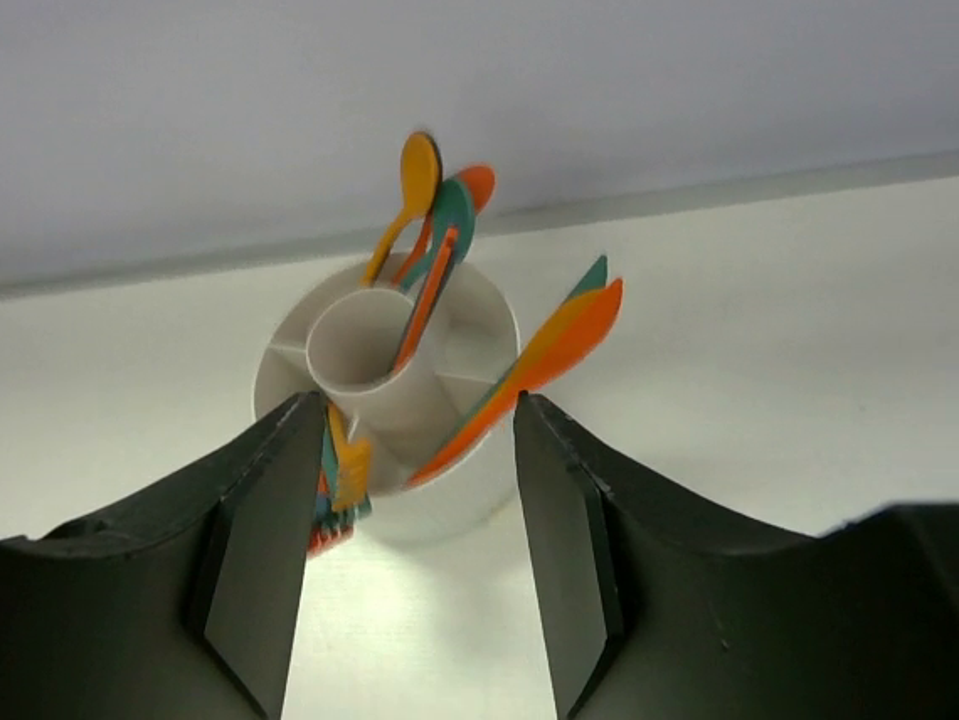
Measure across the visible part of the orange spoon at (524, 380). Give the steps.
True span ≈ 12.6 cm
Edges: (423, 482), (621, 283)
Apparent span = sqrt((621 - 423)^2 + (482 - 283)^2) = 281 px
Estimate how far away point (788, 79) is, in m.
0.407
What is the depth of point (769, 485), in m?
0.340
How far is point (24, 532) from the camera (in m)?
0.476
